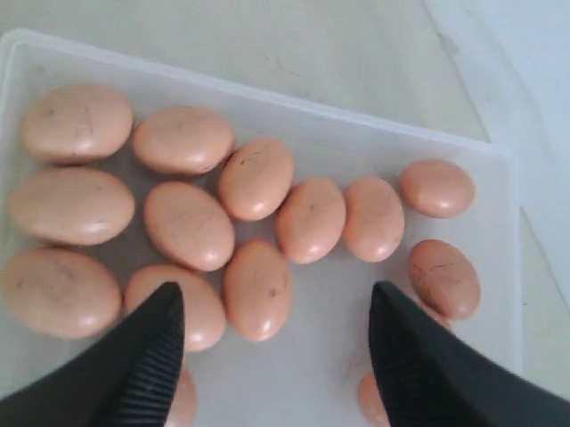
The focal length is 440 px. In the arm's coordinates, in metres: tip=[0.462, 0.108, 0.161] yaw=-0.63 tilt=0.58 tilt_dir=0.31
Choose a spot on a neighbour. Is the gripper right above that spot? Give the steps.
Neighbour: at (200, 303)
Spot straight below the gripper: (198, 276)
Error right in the picture: about 0.000 m
Error up in the picture: about -0.014 m
Picture right, in the arm's axes = (cos(yaw), sin(yaw)) = (cos(-0.63), sin(-0.63)) = (0.808, -0.589)
Picture up, in the arm's axes = (-sin(yaw), cos(yaw)) = (0.589, 0.808)
Move = error right * picture right + error up * picture up = 0.000 * (0.808, -0.589) + (-0.014) * (0.589, 0.808) = (-0.008, -0.011) m
New position = tip + move = (0.462, 0.108) + (-0.008, -0.011) = (0.454, 0.097) m
Length of the move = sqrt((-0.008)^2 + (-0.011)^2) = 0.014 m
Lined up (within 0.02 m)? 0.014 < 0.02, so yes
